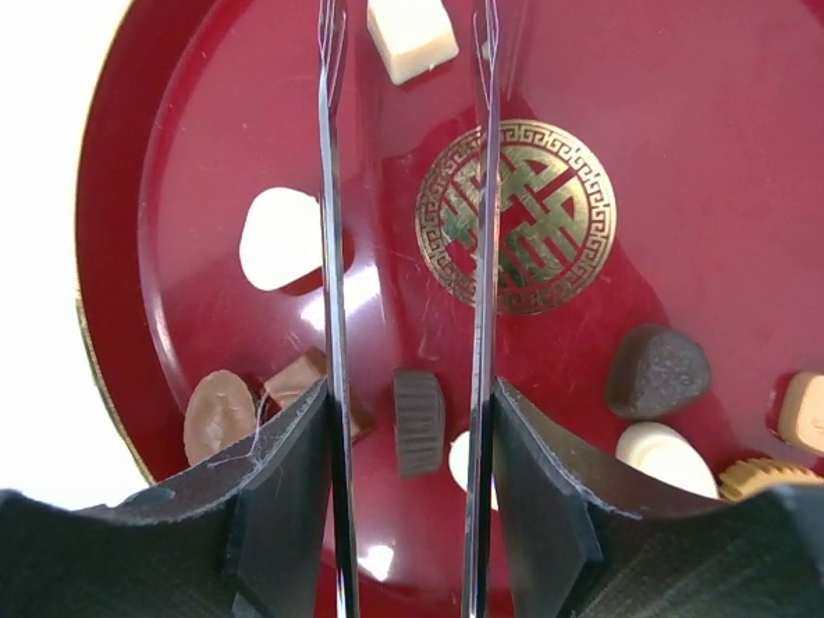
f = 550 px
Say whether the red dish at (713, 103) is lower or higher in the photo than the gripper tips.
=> The red dish at (713, 103) is higher in the photo.
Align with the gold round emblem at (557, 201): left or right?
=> Right, no doubt.
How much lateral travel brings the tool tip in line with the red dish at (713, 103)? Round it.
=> Best guess: 11 centimetres right.
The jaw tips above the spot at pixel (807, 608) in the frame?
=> Yes.
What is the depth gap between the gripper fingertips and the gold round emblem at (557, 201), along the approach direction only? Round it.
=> Still 8 centimetres.
